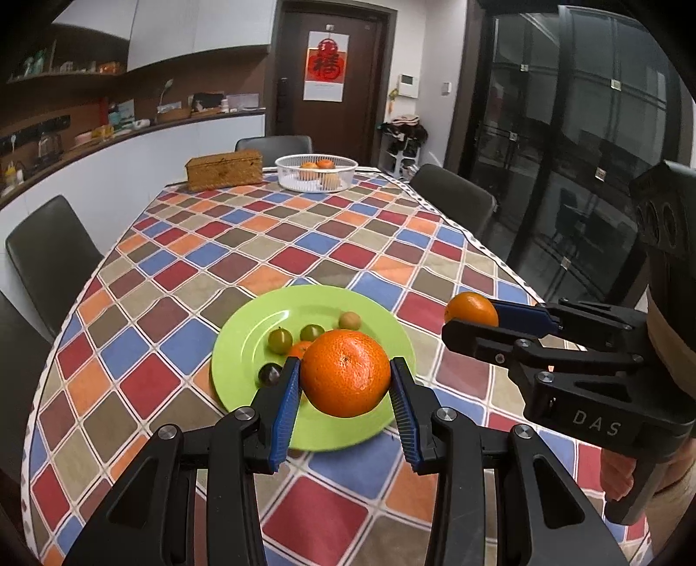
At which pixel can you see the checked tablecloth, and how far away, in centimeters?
(304,248), 48.0 centimeters

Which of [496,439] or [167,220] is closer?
[496,439]

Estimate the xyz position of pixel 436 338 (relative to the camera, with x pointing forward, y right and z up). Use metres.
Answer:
(0.337, 0.121, -0.055)

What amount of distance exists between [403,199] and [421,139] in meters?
1.453

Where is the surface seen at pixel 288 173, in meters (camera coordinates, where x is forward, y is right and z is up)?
(0.707, -0.165, 0.356)

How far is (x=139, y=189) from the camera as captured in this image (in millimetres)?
1293

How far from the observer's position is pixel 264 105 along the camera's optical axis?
5.117ft

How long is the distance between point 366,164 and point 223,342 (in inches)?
90.83

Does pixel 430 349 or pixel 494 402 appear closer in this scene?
pixel 494 402

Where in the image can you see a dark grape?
(270, 374)

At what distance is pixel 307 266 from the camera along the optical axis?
436mm

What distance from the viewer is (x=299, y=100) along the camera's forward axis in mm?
1756

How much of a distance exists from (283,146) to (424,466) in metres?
1.275

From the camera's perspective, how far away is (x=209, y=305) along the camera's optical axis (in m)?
0.342

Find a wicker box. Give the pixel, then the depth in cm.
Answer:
(224, 170), 71.6 cm

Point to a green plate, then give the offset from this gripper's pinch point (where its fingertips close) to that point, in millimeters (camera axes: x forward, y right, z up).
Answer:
[244,348], offset (148, -111, -23)

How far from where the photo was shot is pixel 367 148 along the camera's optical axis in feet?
6.984

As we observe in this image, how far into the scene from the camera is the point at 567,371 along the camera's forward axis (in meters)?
0.076

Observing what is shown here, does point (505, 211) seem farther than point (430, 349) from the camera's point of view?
Yes

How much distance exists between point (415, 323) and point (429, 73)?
89.84 inches

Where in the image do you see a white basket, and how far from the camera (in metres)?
(316, 173), 0.689 metres

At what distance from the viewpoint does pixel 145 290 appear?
1.152 ft
